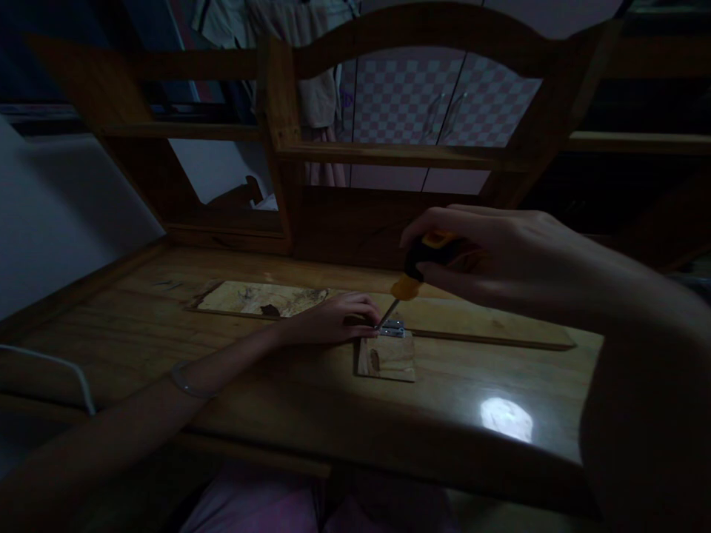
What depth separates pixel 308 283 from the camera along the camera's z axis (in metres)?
0.43

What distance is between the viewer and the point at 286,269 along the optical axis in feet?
1.54

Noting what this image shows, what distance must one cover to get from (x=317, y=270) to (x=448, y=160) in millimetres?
323

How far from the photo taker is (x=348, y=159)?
13.20 inches

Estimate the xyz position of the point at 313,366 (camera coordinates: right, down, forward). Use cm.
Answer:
(-5.5, 16.9, 28.8)

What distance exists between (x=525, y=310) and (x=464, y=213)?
76 mm

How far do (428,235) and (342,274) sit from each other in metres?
0.31

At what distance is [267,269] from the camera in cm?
46.3

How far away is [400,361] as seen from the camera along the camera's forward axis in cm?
29.5

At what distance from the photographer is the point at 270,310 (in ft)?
1.14

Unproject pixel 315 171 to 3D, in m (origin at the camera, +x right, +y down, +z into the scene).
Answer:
(-0.185, -0.561, 1.018)

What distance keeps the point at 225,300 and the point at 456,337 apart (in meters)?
0.36

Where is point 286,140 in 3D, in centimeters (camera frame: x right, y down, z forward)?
(-11.0, -26.1, 35.4)

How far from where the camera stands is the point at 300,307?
356mm

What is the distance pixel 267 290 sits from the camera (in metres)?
0.39

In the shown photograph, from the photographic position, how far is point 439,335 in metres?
0.33
